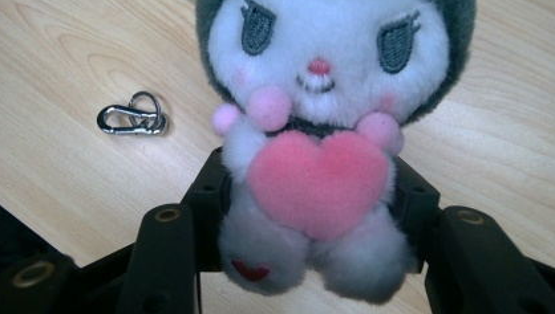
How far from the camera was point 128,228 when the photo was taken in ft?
0.712

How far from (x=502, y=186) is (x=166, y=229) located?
0.218 meters

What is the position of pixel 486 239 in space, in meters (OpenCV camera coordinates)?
(0.045, 0.018, 0.062)

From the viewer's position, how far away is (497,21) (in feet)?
0.637

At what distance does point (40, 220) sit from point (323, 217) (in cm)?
25.2

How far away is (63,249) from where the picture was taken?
0.727 feet

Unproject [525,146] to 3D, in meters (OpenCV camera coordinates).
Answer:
(0.166, -0.007, 0.192)

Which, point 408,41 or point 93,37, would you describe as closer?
point 408,41

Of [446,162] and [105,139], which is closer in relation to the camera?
[446,162]

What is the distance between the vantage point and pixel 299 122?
7.7 centimetres

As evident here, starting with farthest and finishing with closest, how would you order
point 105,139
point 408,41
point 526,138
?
point 105,139 → point 526,138 → point 408,41

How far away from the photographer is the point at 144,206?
21.6cm

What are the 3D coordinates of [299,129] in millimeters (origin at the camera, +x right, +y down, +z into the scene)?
(6, -7, 77)

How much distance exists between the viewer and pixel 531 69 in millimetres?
192

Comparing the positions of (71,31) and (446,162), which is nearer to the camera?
(446,162)

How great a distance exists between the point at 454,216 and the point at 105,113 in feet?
0.725

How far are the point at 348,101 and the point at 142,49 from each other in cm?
19.9

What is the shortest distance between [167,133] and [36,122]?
11.0 centimetres

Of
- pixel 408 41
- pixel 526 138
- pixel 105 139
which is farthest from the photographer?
pixel 105 139

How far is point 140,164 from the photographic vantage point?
0.710 feet

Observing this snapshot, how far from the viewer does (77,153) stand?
0.222 meters

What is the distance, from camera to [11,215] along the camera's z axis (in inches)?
9.03

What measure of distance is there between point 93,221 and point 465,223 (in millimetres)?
242
